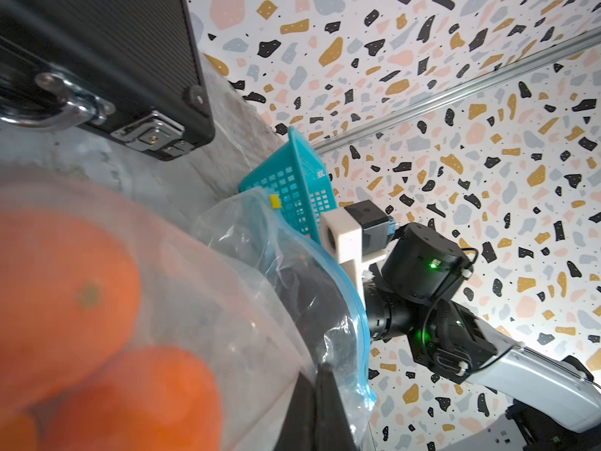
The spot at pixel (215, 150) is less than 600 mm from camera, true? yes
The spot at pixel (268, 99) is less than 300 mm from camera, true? no
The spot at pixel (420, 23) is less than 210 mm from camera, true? no
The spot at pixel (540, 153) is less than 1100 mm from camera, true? yes
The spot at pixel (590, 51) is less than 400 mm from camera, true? no
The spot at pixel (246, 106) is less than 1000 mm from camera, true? yes
